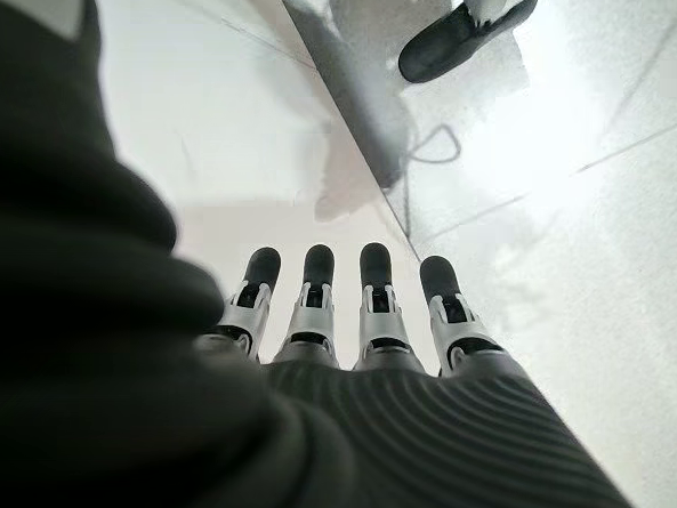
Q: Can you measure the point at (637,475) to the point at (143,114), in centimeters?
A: Roughly 80.0cm.
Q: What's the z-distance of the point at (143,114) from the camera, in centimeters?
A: Roughly 18.1cm.
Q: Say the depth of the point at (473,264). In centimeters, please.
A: Roughly 55.1cm.
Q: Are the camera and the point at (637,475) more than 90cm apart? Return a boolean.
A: False
